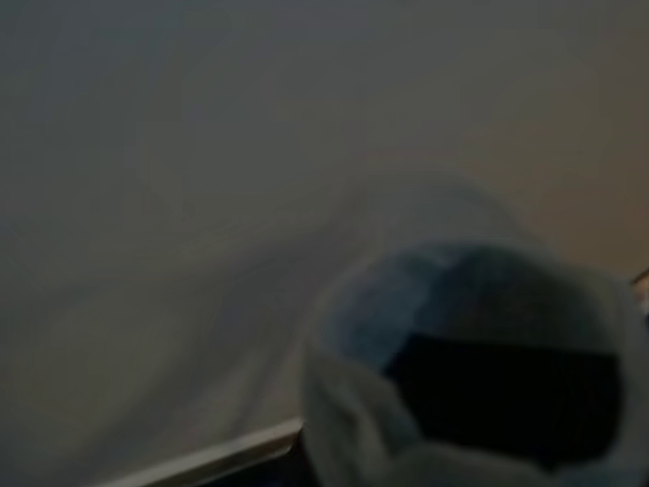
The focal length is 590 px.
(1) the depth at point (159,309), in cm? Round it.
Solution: around 38 cm
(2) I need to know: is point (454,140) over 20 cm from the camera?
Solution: yes
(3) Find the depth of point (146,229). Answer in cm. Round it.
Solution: around 32 cm
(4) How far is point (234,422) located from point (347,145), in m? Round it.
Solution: around 0.37 m
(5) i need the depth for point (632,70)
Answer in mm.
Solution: around 438 mm
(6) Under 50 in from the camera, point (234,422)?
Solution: yes
